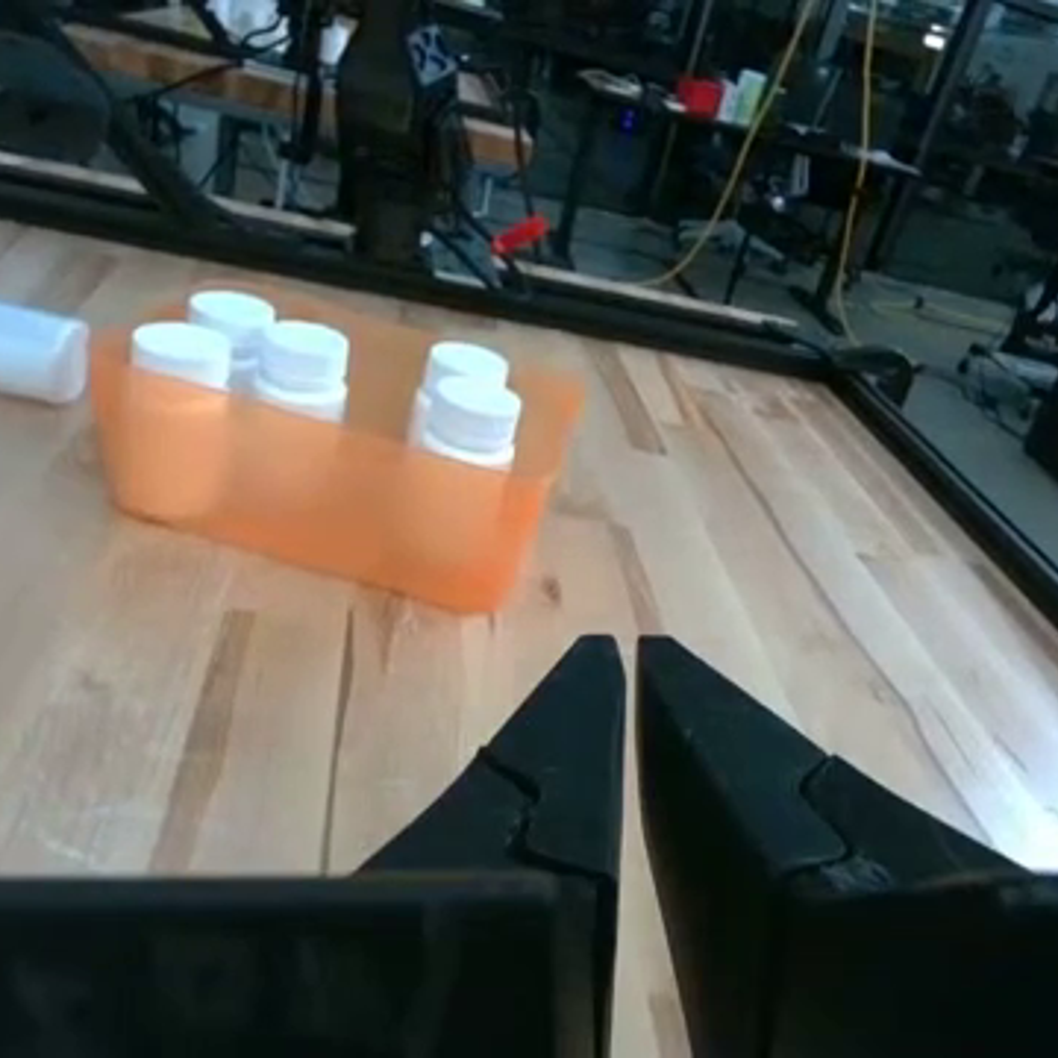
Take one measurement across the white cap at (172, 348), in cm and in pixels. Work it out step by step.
Actual size ~ 3.5 cm
Edges: (132, 338), (229, 362)
Size in pixels = sqrt((229 - 132)**2 + (362 - 338)**2) = 100 px
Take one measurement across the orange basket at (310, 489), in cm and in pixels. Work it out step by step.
Actual size ~ 17.4 cm
Edges: (93, 367), (543, 503)
Size in pixels = sqrt((543 - 93)**2 + (503 - 367)**2) = 470 px
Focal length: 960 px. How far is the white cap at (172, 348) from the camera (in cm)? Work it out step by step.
Distance from the camera = focal length * actual size / size in pixels = 960 * 3.5 / 100 = 33.6 cm
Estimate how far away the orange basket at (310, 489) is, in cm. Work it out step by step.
Distance from the camera = focal length * actual size / size in pixels = 960 * 17.4 / 470 = 35.5 cm
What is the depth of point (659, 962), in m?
0.262
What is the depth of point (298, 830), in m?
0.271
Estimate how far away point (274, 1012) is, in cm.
3.4
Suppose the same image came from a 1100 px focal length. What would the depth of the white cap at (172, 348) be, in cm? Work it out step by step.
Distance from the camera = focal length * actual size / size in pixels = 1100 * 3.5 / 100 = 38.5 cm
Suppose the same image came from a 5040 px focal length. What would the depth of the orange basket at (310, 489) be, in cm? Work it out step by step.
Distance from the camera = focal length * actual size / size in pixels = 5040 * 17.4 / 470 = 186.6 cm
